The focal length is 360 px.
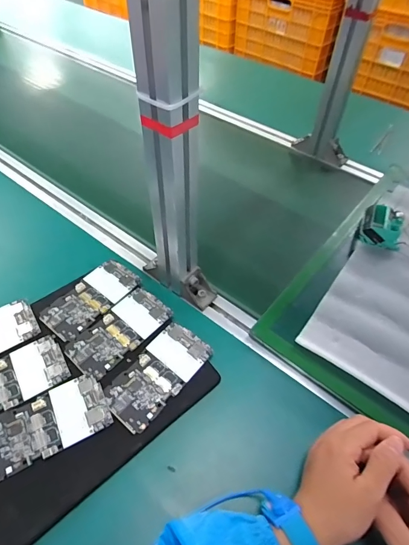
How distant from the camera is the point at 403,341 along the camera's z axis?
466 mm

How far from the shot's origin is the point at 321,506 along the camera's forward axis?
1.028 ft

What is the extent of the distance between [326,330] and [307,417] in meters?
0.110

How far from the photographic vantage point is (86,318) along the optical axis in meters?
0.476

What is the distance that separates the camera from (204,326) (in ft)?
1.605

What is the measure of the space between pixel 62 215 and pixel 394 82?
4.670ft

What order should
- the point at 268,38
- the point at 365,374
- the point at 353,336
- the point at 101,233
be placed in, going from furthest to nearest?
1. the point at 268,38
2. the point at 101,233
3. the point at 353,336
4. the point at 365,374

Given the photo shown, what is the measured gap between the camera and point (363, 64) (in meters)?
1.459

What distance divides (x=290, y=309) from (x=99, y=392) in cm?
26.1

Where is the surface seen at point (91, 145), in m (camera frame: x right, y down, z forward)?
(-0.408, -0.459, 1.287)

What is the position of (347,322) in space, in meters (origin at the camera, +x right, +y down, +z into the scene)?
(0.189, 0.066, 0.477)

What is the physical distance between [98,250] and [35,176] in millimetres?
245

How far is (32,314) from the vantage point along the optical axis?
48.1cm

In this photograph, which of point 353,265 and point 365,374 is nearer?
point 365,374

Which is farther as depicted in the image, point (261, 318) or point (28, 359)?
point (261, 318)

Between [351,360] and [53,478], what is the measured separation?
0.349 meters

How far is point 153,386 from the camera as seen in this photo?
420mm

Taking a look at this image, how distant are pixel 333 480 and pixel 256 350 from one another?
176mm

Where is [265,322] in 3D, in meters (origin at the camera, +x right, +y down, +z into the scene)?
(0.081, 0.067, 0.482)

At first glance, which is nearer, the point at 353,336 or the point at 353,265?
the point at 353,336

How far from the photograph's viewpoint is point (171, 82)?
285mm

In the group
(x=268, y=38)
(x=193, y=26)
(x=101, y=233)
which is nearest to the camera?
(x=193, y=26)

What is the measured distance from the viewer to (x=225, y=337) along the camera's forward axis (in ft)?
1.577
